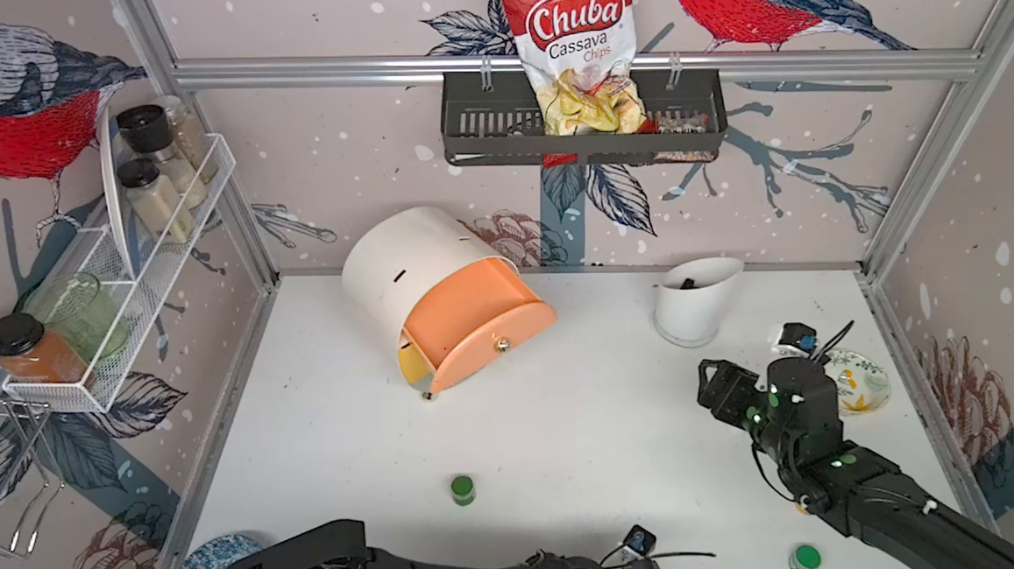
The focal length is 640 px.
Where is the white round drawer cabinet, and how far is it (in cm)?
(394, 256), 94.7 cm
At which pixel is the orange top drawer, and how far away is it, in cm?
(464, 319), 90.6 cm
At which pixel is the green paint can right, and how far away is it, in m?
(805, 559), 0.843 m
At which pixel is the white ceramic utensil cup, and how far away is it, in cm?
(689, 299), 106.2 cm
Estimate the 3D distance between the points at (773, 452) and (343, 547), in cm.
46.5
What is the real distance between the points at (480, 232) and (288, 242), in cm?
36.7
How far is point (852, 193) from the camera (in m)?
1.19
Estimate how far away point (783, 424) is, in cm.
66.8
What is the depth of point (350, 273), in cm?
95.3
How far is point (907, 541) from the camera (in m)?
0.54
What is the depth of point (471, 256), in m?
0.92
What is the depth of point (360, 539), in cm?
47.0
